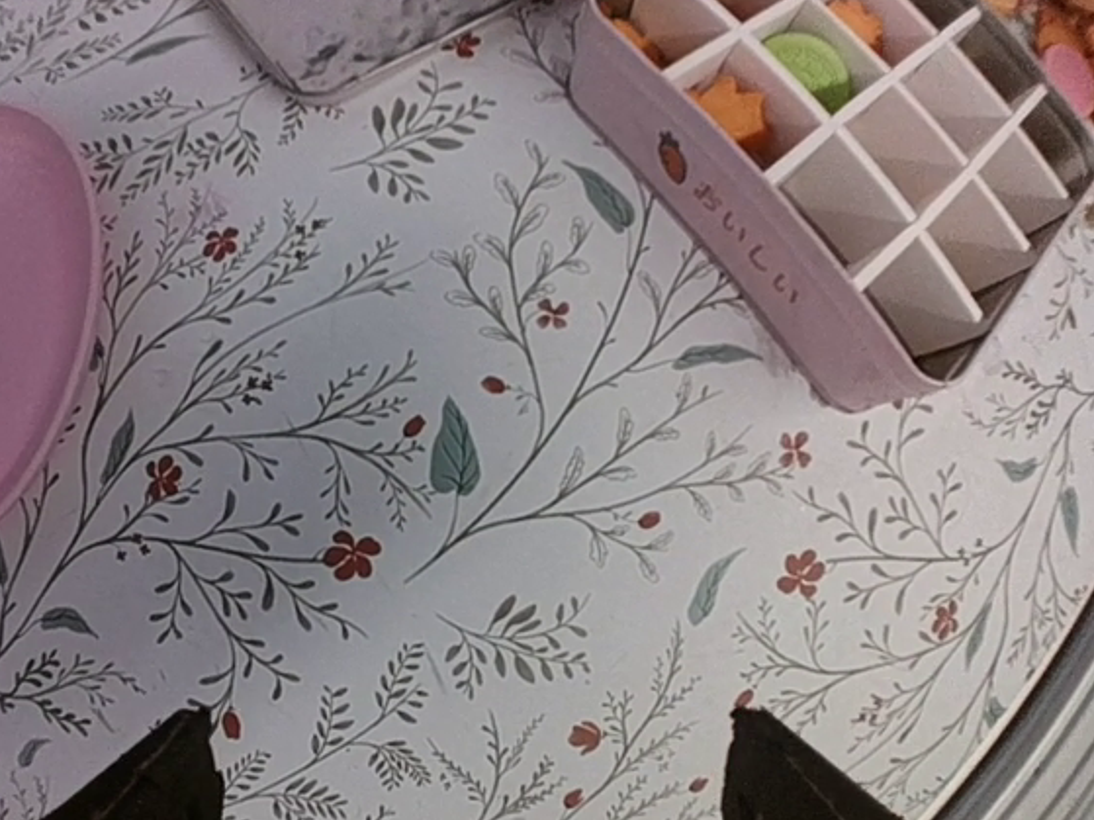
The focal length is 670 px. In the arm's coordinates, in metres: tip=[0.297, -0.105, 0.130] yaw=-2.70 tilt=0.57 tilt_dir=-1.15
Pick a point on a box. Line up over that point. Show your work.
Box: pixel (881, 237)
Where the gripper would land: (469, 614)
Offset right in the picture ≈ 0.146 m
Offset up in the picture ≈ 0.126 m
Picture right, in the arm's axes = (cos(yaw), sin(yaw)) = (cos(-2.70), sin(-2.70)) = (-0.904, -0.427)
Picture up, in the arm's axes = (-sin(yaw), cos(yaw)) = (0.427, -0.904)
Move = offset right · picture right + offset up · picture up = 0.146 · (-0.904, -0.427) + 0.126 · (0.427, -0.904) = (-0.078, -0.176) m
New position = tip + move = (0.297, -0.105) + (-0.078, -0.176) = (0.219, -0.281) m
Distance to move = √((-0.078)² + (-0.176)²) = 0.193 m
Lined up before moving (within 0.02 m)? 0.193 ≥ 0.02, so no
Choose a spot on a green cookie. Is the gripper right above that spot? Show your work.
Green cookie: pixel (803, 53)
Where the gripper would land: (469, 614)
Offset right in the picture ≈ 0.126 m
Offset up in the picture ≈ 0.199 m
Picture right, in the arm's axes = (cos(yaw), sin(yaw)) = (cos(-2.70), sin(-2.70)) = (-0.904, -0.427)
Picture up, in the arm's axes = (-sin(yaw), cos(yaw)) = (0.427, -0.904)
Move = offset right · picture right + offset up · picture up = 0.126 · (-0.904, -0.427) + 0.199 · (0.427, -0.904) = (-0.029, -0.234) m
New position = tip + move = (0.297, -0.105) + (-0.029, -0.234) = (0.268, -0.339) m
Distance to move = √((-0.029)² + (-0.234)²) = 0.236 m
Lined up (within 0.02 m)? 0.236 ≥ 0.02, so no
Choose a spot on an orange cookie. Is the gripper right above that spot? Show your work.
Orange cookie: pixel (869, 28)
Where the gripper would land: (469, 614)
Offset right in the picture ≈ 0.168 m
Offset up in the picture ≈ 0.225 m
Picture right, in the arm's axes = (cos(yaw), sin(yaw)) = (cos(-2.70), sin(-2.70)) = (-0.904, -0.427)
Picture up, in the arm's axes = (-sin(yaw), cos(yaw)) = (0.427, -0.904)
Move = offset right · picture right + offset up · picture up = 0.168 · (-0.904, -0.427) + 0.225 · (0.427, -0.904) = (-0.056, -0.275) m
New position = tip + move = (0.297, -0.105) + (-0.056, -0.275) = (0.241, -0.380) m
Distance to move = √((-0.056)² + (-0.275)²) = 0.281 m
Lined up (within 0.02 m)? 0.281 ≥ 0.02, so no
